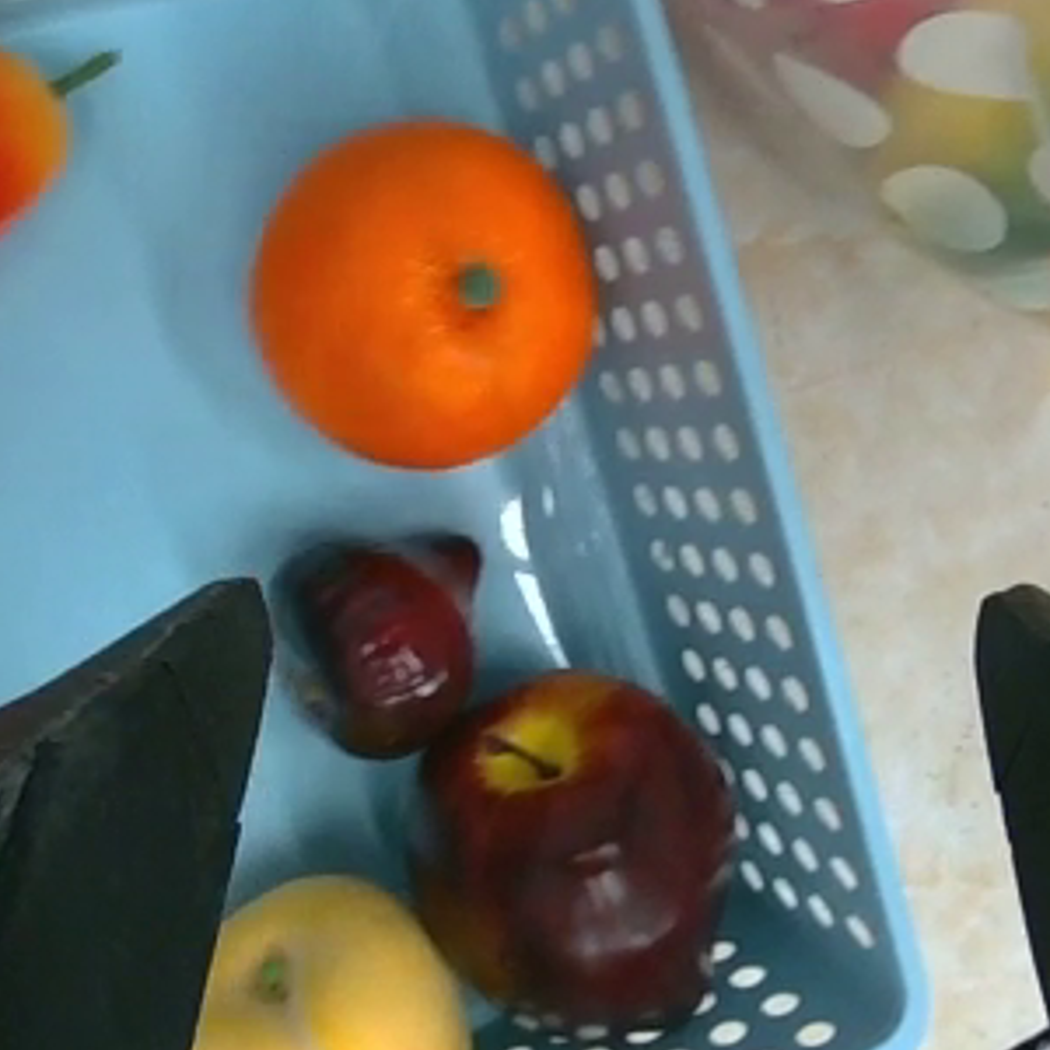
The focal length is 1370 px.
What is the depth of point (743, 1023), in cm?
31.7
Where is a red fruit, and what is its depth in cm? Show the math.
Pixel: (572, 820)
Opposite edges: (560, 1023), (582, 674)
Size in the image = √((582 - 560)² + (1023 - 674)²) = 350 px
True size ≈ 7.6 cm
Depth = focal length × true size / size in the image = 1370 × 7.6 / 350 = 29.7 cm
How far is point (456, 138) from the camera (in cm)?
29.5
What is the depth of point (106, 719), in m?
0.11
